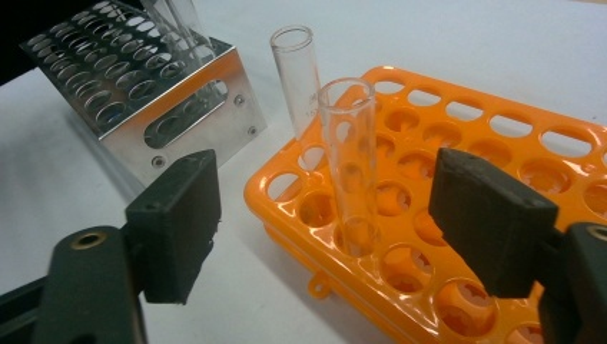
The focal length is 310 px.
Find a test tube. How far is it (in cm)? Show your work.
Location: (347, 96)
Endpoints: (330, 167), (374, 166)
Apparent size = √((374 − 330)² + (167 − 166)²) = 44 px
Actual size ≈ 1.3 cm
Distance = focal length × actual size ÷ apparent size = 310 × 1.3 ÷ 44 = 9.2 cm
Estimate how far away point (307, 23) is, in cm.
35.4
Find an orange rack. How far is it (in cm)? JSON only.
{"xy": [411, 285], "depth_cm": 11.4}
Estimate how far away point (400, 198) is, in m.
0.137
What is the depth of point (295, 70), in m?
0.111
